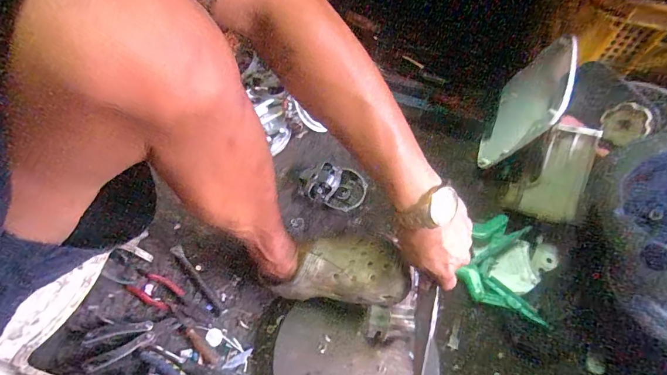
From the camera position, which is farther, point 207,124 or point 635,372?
point 635,372

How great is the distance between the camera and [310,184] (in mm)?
736

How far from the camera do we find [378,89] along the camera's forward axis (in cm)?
35.1

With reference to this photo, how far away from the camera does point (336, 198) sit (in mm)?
733

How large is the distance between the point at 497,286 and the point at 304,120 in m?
0.48

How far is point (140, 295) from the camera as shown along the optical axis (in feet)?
2.20

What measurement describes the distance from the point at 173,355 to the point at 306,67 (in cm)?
52.8

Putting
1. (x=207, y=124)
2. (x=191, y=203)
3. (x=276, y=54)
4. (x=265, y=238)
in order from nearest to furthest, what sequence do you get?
(x=207, y=124) < (x=276, y=54) < (x=191, y=203) < (x=265, y=238)

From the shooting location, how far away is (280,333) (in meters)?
0.64

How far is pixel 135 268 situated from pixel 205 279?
134 mm

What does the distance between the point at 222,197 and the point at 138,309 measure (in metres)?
0.44

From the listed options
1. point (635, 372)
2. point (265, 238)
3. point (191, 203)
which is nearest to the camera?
point (191, 203)

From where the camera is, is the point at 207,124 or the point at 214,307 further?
the point at 214,307

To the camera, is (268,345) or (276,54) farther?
(268,345)

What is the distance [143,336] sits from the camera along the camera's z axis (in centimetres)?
61.3

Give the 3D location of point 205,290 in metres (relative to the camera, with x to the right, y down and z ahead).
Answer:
(-0.229, 0.185, 0.671)

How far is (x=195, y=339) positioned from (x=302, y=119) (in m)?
0.46

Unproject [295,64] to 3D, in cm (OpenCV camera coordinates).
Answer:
(-3.3, -10.6, 32.3)

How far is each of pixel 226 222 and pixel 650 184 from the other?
54.2 cm

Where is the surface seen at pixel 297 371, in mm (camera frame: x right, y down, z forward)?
(-58, 293, 598)

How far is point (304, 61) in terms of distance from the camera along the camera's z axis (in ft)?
1.05

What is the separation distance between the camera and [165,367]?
0.59 m

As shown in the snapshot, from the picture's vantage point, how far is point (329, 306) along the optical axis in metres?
0.65
